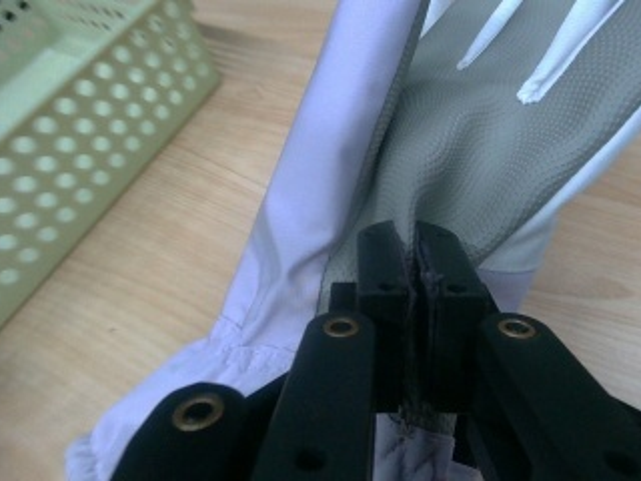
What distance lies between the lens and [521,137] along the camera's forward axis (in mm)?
119

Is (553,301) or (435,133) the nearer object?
(435,133)

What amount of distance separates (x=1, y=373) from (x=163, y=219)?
119mm

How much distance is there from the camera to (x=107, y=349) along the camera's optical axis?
9.74 inches

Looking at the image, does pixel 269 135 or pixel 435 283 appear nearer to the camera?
pixel 435 283

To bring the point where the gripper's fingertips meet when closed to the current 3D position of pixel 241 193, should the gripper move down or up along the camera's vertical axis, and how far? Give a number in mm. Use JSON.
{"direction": "up", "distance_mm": 36}

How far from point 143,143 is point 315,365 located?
27.8cm

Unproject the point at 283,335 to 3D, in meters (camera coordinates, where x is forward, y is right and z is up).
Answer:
(0.201, -0.016, -0.043)

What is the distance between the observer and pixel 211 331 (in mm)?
226

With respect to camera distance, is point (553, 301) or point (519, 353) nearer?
point (519, 353)

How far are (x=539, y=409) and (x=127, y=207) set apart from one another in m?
0.293

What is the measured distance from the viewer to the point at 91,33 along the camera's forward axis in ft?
1.285

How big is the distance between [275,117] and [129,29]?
0.327 ft

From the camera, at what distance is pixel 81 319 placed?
26.1cm

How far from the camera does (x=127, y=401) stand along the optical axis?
8.49 inches

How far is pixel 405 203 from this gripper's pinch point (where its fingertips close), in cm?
1.9

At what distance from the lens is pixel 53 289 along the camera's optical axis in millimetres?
276

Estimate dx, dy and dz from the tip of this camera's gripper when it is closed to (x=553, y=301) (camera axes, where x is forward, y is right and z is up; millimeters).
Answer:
(92, 95, -24)

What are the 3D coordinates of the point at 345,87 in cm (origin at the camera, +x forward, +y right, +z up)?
(11.4, 0.7, 4.0)

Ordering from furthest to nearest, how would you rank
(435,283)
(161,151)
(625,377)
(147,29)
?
1. (161,151)
2. (147,29)
3. (625,377)
4. (435,283)

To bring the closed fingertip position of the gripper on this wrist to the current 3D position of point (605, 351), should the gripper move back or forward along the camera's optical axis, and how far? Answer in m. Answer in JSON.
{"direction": "forward", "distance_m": 0.076}

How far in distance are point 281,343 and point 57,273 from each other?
0.546ft

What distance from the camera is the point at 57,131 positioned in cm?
25.1

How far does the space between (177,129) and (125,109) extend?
0.045 meters

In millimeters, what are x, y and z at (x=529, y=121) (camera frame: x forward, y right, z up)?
(119, 60, 34)

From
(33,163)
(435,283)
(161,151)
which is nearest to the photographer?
(435,283)

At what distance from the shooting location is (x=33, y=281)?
27.3 cm
